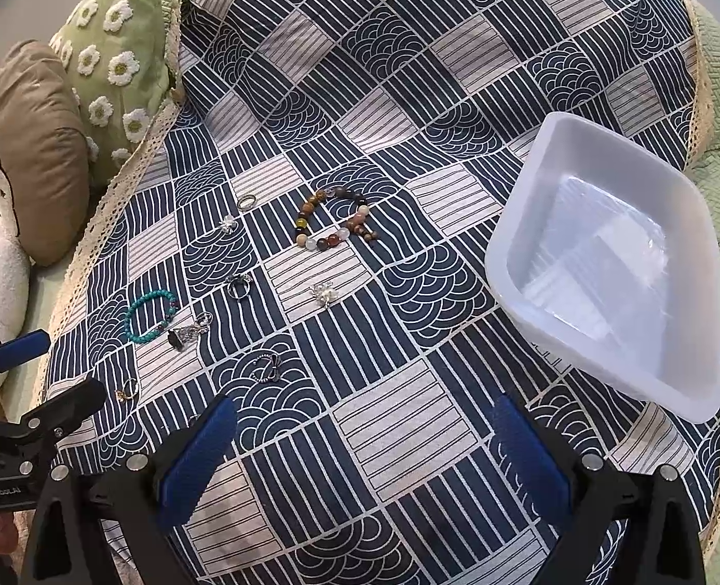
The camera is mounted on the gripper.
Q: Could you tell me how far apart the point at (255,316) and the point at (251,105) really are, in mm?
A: Roughly 300 millimetres.
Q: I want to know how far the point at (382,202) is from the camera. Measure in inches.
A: Roughly 11.7 inches from the viewpoint.
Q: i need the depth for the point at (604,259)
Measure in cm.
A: 23.8 centimetres or so.
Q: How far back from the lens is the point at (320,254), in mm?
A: That's 272 millimetres.
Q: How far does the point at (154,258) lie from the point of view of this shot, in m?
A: 0.295 metres, roughly.
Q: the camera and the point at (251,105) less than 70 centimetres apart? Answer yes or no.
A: yes
